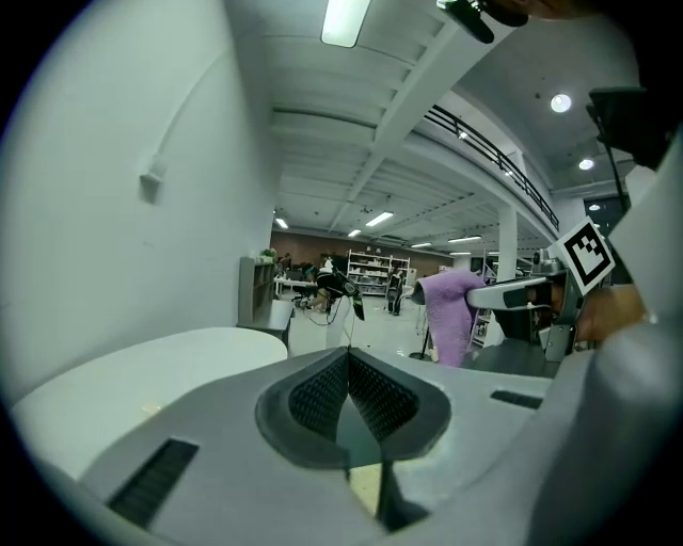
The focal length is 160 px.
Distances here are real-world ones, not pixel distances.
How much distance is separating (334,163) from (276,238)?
10.059 ft

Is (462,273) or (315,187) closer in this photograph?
(462,273)

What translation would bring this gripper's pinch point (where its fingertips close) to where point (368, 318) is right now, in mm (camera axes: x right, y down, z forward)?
(600, 1192, 3864)

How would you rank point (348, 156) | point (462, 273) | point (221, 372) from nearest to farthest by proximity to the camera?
point (462, 273)
point (221, 372)
point (348, 156)

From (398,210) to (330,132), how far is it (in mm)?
2820

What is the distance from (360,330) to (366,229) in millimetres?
2749

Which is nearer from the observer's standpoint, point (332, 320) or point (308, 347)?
point (332, 320)

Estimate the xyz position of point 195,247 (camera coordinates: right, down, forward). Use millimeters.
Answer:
(-785, -114, 665)

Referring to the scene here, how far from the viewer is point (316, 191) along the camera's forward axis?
3.18 m

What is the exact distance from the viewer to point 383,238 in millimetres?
4788

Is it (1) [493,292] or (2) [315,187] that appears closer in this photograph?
(1) [493,292]

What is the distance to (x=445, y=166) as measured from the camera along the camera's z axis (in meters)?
1.53

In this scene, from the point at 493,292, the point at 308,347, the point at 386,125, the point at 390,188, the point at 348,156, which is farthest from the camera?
the point at 390,188

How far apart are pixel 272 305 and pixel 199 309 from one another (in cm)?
126.8

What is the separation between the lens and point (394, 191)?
2.86 metres

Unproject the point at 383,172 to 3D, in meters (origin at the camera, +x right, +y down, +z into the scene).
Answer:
(0.618, -1.557, 2.303)

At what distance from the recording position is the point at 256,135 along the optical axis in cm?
104.7

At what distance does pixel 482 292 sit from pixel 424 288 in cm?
7.7

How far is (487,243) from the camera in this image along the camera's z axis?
396.6 cm

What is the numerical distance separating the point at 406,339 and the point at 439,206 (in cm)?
290.0

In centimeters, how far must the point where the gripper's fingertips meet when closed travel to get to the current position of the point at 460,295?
16.4

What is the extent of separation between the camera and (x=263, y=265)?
1578 millimetres

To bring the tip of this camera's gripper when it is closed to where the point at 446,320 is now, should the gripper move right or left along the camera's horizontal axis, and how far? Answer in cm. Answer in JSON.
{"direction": "right", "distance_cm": 12.2}

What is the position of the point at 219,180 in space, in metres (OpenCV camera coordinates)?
(-0.763, -0.542, 0.758)

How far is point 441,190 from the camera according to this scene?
97.98 inches

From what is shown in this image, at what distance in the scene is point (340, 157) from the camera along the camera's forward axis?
203.0 cm

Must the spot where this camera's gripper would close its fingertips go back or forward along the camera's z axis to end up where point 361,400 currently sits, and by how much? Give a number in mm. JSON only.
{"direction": "back", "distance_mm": 29}
